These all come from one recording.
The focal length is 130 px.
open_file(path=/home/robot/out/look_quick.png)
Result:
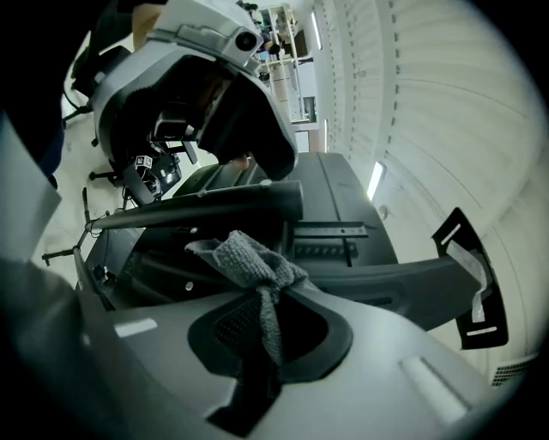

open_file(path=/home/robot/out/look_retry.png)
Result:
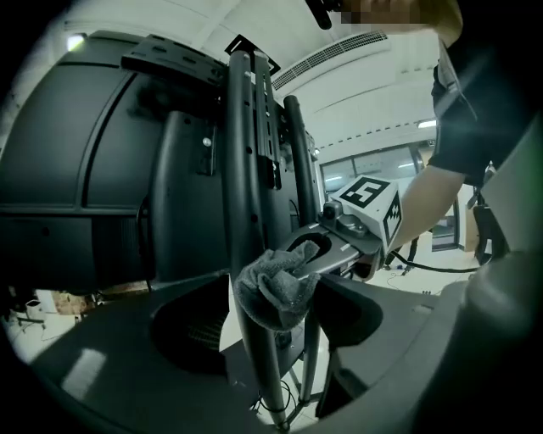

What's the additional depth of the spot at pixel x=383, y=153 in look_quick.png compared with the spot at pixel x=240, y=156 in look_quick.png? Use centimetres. 145.9
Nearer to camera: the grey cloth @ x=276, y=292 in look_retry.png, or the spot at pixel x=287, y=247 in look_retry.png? grey cloth @ x=276, y=292 in look_retry.png
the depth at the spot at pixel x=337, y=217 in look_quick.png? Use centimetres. 27.1
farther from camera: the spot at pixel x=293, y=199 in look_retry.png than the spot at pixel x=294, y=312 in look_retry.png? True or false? True.
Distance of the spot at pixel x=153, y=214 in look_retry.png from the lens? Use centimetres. 15.4
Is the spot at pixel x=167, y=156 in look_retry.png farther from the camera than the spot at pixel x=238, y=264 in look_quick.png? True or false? True.
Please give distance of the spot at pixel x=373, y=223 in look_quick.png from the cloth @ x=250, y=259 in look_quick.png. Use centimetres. 30.2
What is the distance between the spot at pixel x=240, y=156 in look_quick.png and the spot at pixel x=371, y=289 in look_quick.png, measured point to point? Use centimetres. 18.0
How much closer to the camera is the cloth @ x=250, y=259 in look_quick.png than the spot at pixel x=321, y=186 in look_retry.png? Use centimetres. 351.1
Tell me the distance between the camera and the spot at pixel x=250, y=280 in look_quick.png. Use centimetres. 9.0
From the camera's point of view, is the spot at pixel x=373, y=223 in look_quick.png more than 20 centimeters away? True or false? True.
